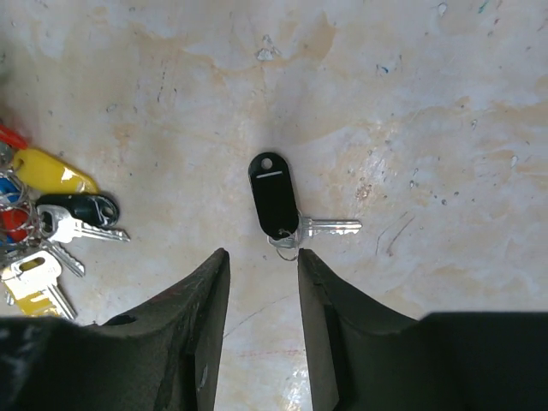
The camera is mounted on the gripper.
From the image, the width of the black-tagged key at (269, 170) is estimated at 2.2 cm.
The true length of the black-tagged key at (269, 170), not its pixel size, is 4.8 cm.
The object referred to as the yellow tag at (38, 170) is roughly 4.1 cm long.
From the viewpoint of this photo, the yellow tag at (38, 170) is 18.8 cm away.
